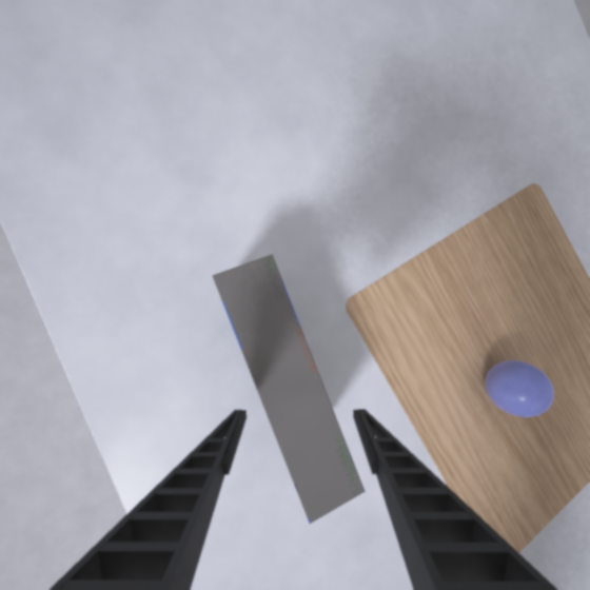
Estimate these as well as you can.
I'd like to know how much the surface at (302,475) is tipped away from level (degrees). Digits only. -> 0
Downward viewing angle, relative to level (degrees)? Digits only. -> 78
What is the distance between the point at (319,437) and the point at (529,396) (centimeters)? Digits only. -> 21.7
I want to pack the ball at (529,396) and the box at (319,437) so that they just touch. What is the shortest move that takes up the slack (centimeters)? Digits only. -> 17.3
